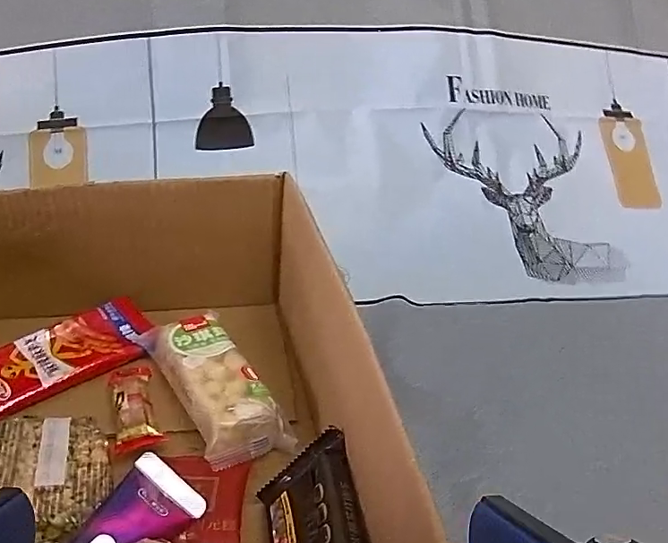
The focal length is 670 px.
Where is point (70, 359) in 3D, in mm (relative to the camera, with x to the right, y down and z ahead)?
(-173, 56, 413)

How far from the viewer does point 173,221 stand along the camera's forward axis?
0.459 meters

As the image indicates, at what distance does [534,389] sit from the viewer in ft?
1.533

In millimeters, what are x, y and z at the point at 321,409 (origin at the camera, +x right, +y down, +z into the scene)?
(-7, 76, 364)

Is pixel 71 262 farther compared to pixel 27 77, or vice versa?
pixel 27 77

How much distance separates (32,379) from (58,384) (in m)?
0.018

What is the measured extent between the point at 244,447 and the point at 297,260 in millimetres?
131

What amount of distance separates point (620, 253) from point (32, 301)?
0.563m

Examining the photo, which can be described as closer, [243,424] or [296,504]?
[296,504]

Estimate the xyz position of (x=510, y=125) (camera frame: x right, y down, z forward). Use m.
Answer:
(0.194, -0.160, 0.702)

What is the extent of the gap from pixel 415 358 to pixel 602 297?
0.234m

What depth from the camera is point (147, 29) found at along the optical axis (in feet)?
2.084

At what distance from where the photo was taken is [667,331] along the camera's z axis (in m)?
0.550

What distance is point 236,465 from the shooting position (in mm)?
343

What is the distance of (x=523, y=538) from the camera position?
10.7 centimetres

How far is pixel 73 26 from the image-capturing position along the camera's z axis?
0.620 metres

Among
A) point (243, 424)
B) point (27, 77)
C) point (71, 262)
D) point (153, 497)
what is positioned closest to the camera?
point (153, 497)

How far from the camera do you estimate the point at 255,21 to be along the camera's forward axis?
0.655 m

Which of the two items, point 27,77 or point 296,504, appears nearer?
point 296,504

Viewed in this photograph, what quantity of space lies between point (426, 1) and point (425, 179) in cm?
20.4

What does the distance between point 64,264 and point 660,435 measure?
0.446 metres

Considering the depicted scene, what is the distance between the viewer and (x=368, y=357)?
10.66 inches

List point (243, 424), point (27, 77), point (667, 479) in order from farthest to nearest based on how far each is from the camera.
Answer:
point (27, 77)
point (667, 479)
point (243, 424)
